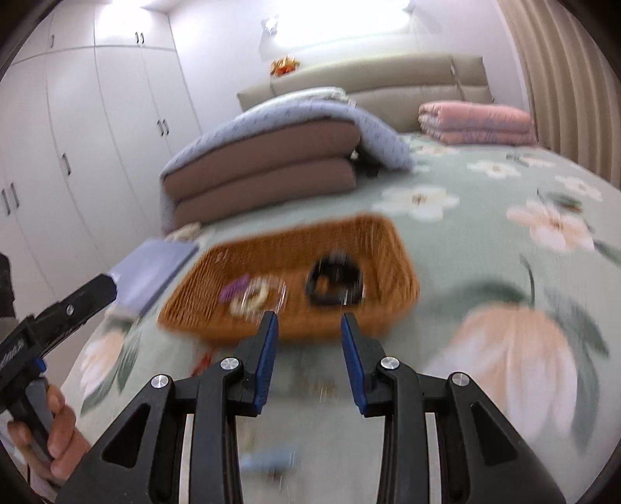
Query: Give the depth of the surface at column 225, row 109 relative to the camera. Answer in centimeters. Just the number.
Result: 166.3
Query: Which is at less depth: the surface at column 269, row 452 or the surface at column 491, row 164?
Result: surface at column 269, row 452
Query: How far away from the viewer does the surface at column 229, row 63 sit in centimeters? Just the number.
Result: 142.0
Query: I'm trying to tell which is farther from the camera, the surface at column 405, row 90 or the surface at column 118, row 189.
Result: surface at column 405, row 90
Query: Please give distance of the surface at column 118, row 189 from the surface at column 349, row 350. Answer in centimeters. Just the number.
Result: 154.2
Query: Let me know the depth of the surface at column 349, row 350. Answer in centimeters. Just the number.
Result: 9.4
